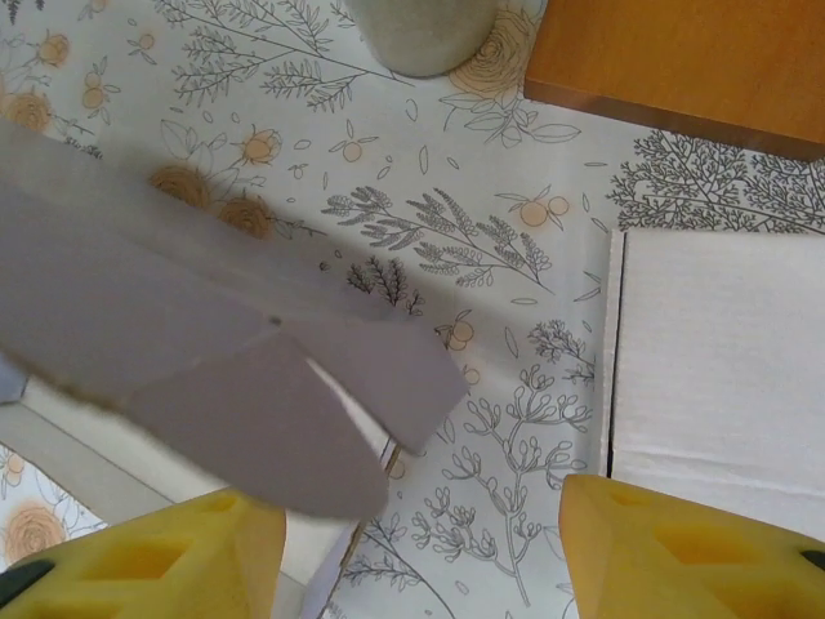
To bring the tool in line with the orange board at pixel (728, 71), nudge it right.
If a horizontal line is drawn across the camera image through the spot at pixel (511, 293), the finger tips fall below it.
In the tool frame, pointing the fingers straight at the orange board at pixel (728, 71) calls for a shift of 4.7 in to the right and 2.9 in up.
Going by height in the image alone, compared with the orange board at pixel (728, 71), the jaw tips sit lower.
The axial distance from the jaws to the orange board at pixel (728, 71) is 5.6 in.
